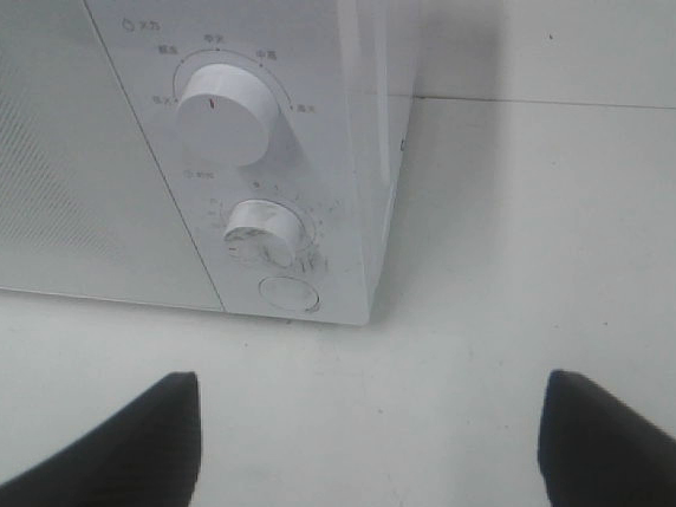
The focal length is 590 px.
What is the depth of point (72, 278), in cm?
37.4
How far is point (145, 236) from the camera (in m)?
0.325
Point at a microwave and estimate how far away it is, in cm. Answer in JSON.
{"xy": [199, 154], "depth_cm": 24.3}
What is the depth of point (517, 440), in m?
0.335
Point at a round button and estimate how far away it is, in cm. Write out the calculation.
Position in the image: (227, 111)
Endpoints: (180, 99), (272, 129)
Span in pixels = √((272 - 180)² + (129 - 99)²) = 97 px
Actual span ≈ 3.5 cm
Distance = focal length × actual span / span in pixels = 590 × 3.5 / 97 = 21.3 cm
